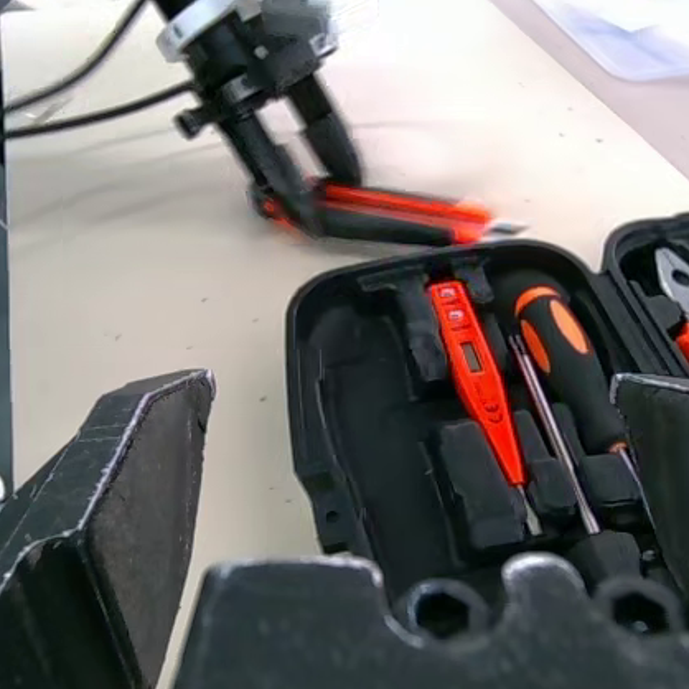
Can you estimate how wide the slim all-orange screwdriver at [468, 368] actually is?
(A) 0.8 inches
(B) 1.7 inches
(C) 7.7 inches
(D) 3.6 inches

(A) 0.8 inches

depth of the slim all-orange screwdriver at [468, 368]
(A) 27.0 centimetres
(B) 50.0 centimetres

(A) 27.0 centimetres

